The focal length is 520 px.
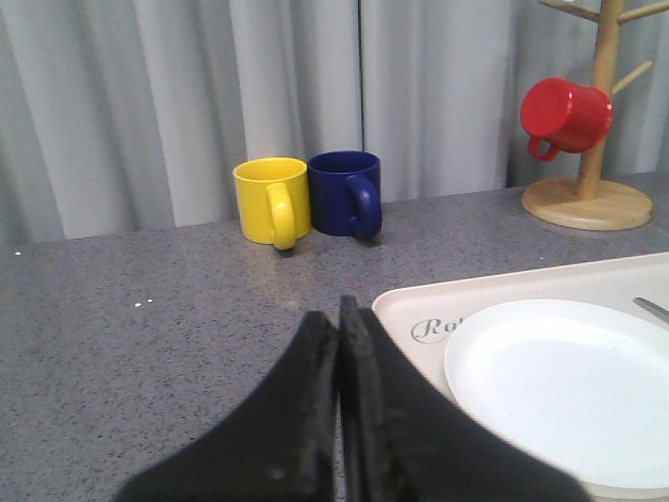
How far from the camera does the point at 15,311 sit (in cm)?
52.9

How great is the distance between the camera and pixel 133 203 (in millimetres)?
702

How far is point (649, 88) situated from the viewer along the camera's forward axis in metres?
0.702

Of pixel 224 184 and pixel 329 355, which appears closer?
pixel 329 355

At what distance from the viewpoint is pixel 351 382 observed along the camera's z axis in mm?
104

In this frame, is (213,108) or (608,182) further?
(608,182)

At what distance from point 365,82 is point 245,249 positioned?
9.99 inches

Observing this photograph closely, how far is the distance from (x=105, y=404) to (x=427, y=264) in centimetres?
32.9

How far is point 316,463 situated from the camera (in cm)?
7.1

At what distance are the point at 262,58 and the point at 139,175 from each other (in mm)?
228

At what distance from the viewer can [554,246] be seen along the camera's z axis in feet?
1.888

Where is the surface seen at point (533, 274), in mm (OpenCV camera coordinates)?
(192, 22, 509)

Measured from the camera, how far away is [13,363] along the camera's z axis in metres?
0.454

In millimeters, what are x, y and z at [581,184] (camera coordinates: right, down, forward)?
(308, -83, 653)

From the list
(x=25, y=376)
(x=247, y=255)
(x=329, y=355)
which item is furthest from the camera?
(x=247, y=255)

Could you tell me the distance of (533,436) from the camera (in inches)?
13.67

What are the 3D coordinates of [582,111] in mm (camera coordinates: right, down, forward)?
(259, -146, 542)

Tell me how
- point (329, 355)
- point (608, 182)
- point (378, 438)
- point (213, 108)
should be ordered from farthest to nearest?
point (608, 182) → point (213, 108) → point (329, 355) → point (378, 438)

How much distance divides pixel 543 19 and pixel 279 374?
0.700m

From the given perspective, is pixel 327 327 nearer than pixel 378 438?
No

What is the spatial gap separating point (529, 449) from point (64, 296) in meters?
0.460

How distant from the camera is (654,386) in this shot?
0.378 m

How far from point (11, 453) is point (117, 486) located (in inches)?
3.54
